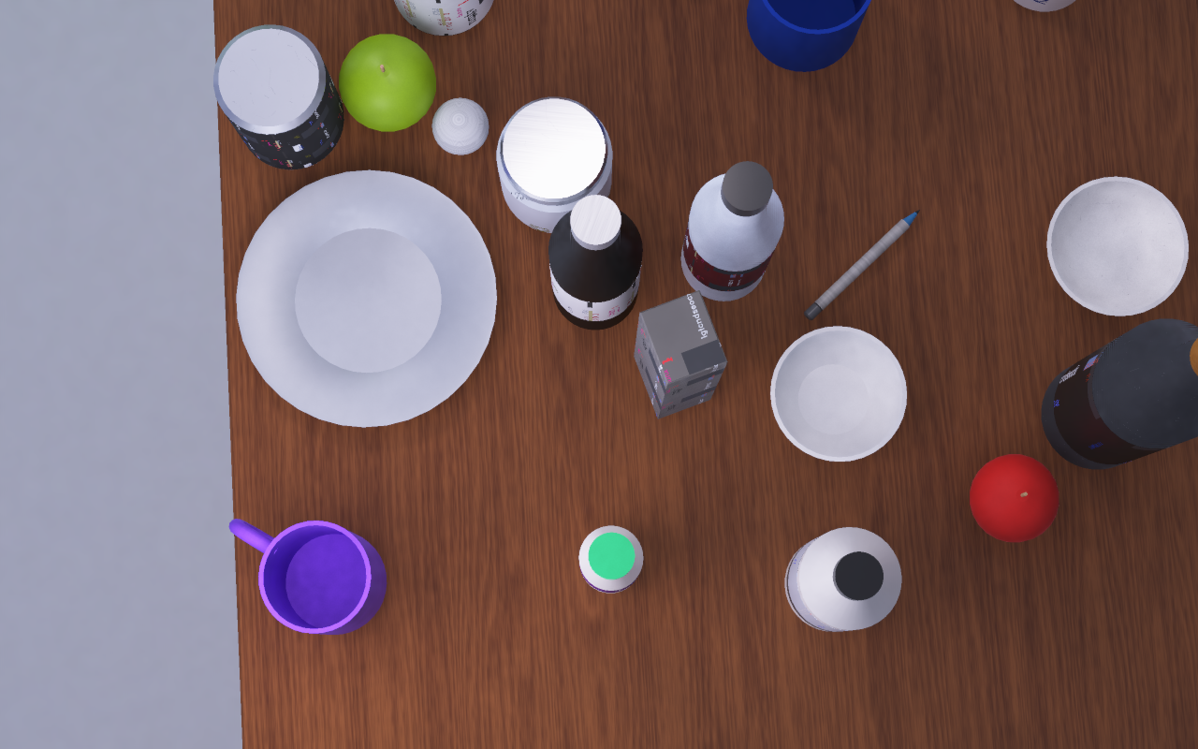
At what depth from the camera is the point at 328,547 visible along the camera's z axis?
1433mm

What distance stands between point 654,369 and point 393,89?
27.8cm

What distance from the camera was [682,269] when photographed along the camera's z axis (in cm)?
146.1

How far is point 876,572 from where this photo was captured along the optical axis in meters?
1.289

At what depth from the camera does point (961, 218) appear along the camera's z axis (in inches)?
57.84

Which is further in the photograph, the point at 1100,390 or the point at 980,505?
the point at 980,505

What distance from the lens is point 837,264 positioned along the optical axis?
4.805 ft

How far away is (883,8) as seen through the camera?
1.489m

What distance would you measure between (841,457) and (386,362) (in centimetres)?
32.1

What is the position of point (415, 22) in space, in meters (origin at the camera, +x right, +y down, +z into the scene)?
(-0.129, -0.247, 1.466)

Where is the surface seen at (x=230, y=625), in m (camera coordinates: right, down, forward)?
(-0.409, 0.279, 2.322)

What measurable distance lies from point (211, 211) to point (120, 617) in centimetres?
46.9

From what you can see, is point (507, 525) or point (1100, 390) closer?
point (1100, 390)

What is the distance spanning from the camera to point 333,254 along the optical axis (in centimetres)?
146.1

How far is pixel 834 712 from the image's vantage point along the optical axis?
4.670 feet

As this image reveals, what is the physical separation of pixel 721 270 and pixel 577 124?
13.8 cm

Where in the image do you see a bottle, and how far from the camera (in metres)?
(610, 559), 1.338 metres

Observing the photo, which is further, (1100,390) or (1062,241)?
(1062,241)
